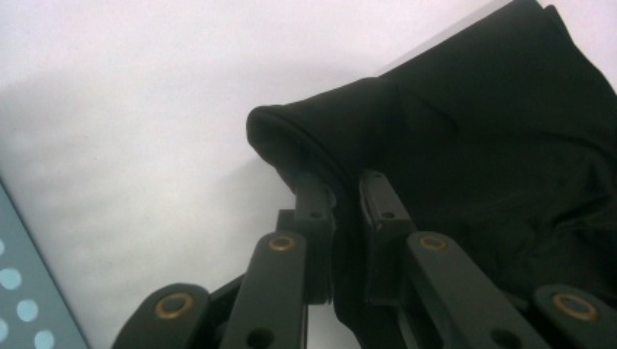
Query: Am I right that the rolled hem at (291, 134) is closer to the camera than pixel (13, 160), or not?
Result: Yep
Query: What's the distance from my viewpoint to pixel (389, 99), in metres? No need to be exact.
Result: 0.16 m
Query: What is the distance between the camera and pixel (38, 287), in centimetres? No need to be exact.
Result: 14 cm
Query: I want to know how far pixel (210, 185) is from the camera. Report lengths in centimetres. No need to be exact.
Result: 16 cm
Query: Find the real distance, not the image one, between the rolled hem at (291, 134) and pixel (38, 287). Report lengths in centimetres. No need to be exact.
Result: 13 cm
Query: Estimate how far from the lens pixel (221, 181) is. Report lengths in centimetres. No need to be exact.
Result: 16 cm
